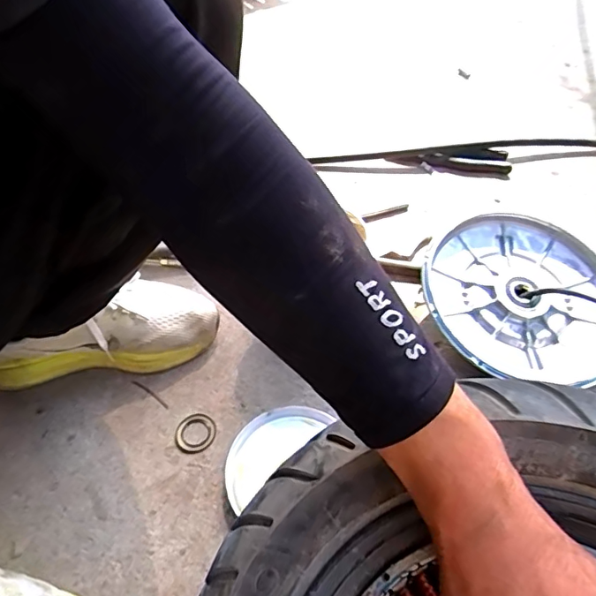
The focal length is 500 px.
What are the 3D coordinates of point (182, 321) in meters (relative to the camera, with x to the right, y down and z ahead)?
(-0.128, 0.025, 0.544)

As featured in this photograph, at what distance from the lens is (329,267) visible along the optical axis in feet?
0.73

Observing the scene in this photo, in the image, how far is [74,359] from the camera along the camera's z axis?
542 mm

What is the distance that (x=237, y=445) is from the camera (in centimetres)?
49.1

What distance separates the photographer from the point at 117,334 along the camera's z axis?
52.4cm

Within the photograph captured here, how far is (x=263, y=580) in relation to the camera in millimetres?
283

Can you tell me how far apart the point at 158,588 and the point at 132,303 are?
26.7 cm

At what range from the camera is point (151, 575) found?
1.409ft

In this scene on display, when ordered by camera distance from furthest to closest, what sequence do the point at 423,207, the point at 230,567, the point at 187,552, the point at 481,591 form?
1. the point at 423,207
2. the point at 187,552
3. the point at 230,567
4. the point at 481,591

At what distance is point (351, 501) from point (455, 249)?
1.283 feet

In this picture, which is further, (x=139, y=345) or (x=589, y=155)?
(x=589, y=155)

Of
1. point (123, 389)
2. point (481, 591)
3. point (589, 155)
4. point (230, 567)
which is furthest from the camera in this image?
point (589, 155)

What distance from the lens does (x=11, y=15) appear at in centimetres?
17.6

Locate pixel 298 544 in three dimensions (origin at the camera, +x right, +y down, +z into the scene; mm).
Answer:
(0, 136, 286)

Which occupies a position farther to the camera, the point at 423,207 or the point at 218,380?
the point at 423,207

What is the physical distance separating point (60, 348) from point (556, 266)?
571mm

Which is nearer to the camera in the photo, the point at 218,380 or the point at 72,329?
the point at 72,329

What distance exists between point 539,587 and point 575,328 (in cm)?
42.0

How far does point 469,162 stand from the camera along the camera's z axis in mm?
819

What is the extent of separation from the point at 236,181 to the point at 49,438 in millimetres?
423

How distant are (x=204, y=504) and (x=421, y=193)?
0.52 meters

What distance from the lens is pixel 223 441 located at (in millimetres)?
501

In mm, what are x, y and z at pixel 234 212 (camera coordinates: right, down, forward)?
(-30, -40, 228)
